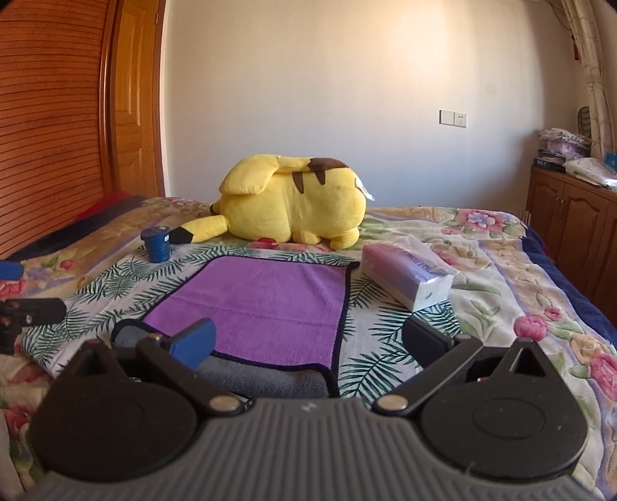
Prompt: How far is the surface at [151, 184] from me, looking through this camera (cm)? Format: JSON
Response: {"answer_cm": 166.0}

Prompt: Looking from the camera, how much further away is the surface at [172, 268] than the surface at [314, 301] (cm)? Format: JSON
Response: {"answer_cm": 10.0}

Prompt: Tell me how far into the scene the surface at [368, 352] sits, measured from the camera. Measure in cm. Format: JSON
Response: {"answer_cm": 32.7}

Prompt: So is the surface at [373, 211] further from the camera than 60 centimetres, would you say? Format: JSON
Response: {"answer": true}

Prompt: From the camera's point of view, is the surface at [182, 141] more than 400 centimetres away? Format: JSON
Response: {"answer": false}

